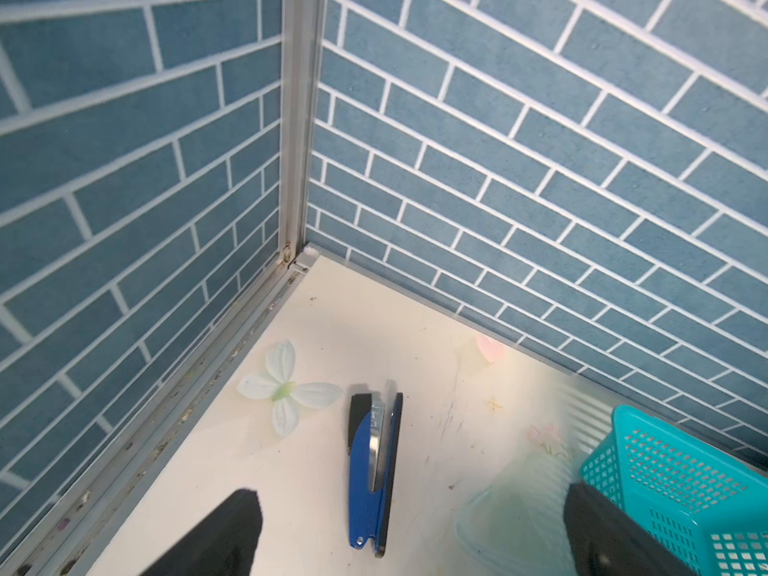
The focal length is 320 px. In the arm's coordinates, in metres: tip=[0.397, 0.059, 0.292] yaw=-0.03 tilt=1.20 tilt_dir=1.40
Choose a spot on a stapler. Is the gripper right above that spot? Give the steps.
Stapler: pixel (369, 495)
Going straight down, the gripper lands at: (307, 568)
Gap right in the image ≈ 0.047 m
Gap up in the image ≈ 0.055 m
Image right, in the arm's axes = (cos(yaw), sin(yaw)) = (cos(-0.03), sin(-0.03)) = (1.000, -0.030)
Image up, in the arm's axes = (-sin(yaw), cos(yaw)) = (0.030, 1.000)
Move = gap right × image right + gap up × image up = 0.047 × (1.000, -0.030) + 0.055 × (0.030, 1.000) = (0.049, 0.054) m
Target = tip + move = (0.397, 0.059) + (0.049, 0.054) = (0.446, 0.113) m
Length of the move = √(0.049² + 0.054²) = 0.073 m
Lined up (within 0.02 m)? 0.073 ≥ 0.02, so no
